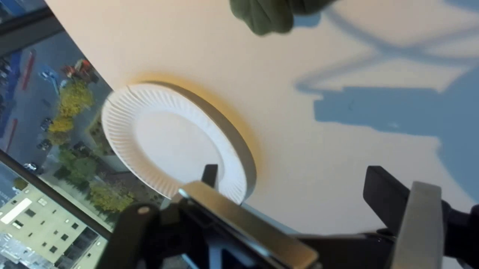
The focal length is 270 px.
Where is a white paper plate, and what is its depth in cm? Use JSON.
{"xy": [167, 138], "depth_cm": 38.5}
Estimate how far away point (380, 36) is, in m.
0.210
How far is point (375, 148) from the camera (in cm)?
27.6
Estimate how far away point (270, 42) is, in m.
0.246
